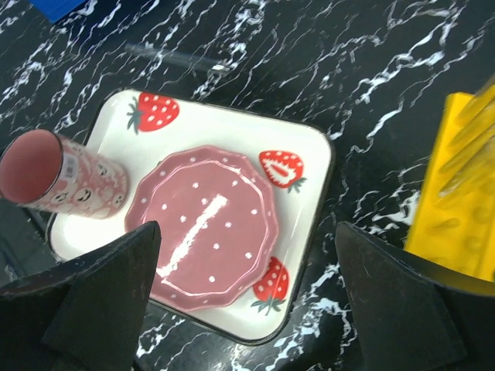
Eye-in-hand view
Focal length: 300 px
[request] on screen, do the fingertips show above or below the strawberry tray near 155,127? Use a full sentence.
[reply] The fingertips appear below the strawberry tray near 155,127 in the picture.
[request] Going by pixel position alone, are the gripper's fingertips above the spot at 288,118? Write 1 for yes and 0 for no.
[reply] 0.
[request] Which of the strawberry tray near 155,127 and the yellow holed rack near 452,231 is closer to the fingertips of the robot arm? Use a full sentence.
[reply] From the fingertips, the nearer of the strawberry tray near 155,127 and the yellow holed rack near 452,231 is the yellow holed rack.
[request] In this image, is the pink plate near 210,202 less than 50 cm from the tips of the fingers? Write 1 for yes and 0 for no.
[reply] 1
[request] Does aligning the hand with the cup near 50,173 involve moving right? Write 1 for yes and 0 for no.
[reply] 0
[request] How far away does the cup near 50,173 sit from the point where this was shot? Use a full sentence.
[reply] The cup near 50,173 lies at roughly 31.1 cm from the camera.
